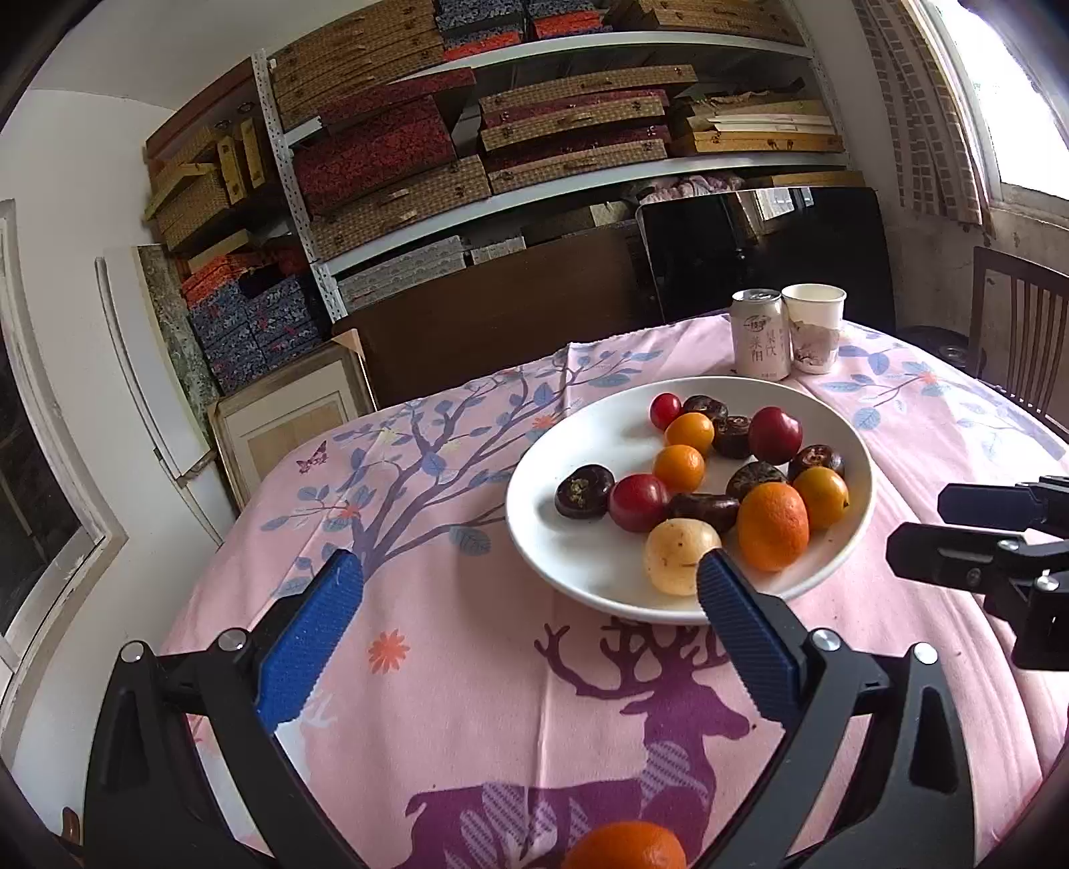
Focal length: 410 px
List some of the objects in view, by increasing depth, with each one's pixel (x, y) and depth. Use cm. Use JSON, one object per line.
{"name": "orange fruit", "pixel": [772, 525], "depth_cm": 17.7}
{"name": "orange fruit", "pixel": [824, 494], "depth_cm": 18.6}
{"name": "yellow potato", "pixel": [673, 550], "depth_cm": 19.0}
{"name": "dark brown chestnut", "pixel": [720, 512], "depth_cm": 20.8}
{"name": "dark brown chestnut", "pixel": [814, 455], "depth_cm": 22.8}
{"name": "dark brown chestnut", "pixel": [752, 474], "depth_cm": 23.4}
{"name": "white plate", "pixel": [598, 563], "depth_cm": 24.5}
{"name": "orange fruit", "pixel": [681, 467], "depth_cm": 25.8}
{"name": "dark brown chestnut", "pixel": [584, 494], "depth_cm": 27.9}
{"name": "dark brown chestnut", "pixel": [731, 440], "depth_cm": 28.1}
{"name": "orange fruit", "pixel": [695, 430], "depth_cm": 28.5}
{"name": "dark brown chestnut", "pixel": [715, 410], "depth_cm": 31.2}
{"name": "white paper cup", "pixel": [815, 311], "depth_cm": 31.9}
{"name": "beverage can", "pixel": [761, 335], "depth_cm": 35.4}
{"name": "patterned storage box", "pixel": [401, 142], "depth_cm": 83.2}
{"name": "patterned storage box", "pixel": [423, 196], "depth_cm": 97.4}
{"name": "patterned storage box", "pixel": [553, 168], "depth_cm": 97.4}

